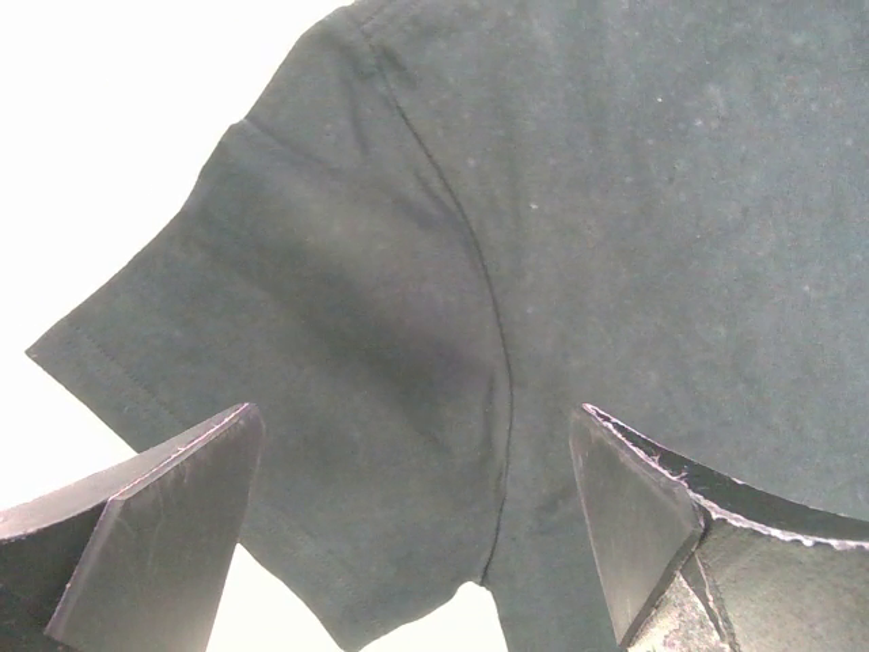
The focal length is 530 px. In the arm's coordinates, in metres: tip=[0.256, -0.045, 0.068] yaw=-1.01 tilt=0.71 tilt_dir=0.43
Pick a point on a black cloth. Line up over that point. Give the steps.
Black cloth: pixel (484, 216)
Where the gripper would land: (402, 372)
Gap right in the image: about 0.031 m
Gap up in the image: about 0.060 m
Image right, in the arm's axes = (cos(yaw), sin(yaw)) = (cos(-1.01), sin(-1.01)) = (0.532, -0.847)
Image up, in the arm's axes = (-sin(yaw), cos(yaw)) = (0.847, 0.532)
Move = gap right * image right + gap up * image up = 0.031 * (0.532, -0.847) + 0.060 * (0.847, 0.532) = (0.067, 0.006) m
New position = tip + move = (0.256, -0.045) + (0.067, 0.006) = (0.323, -0.039) m
Length of the move = sqrt(0.067^2 + 0.006^2) = 0.067 m
Lined up to begin with (within 0.02 m)? 0.067 >= 0.02, so no
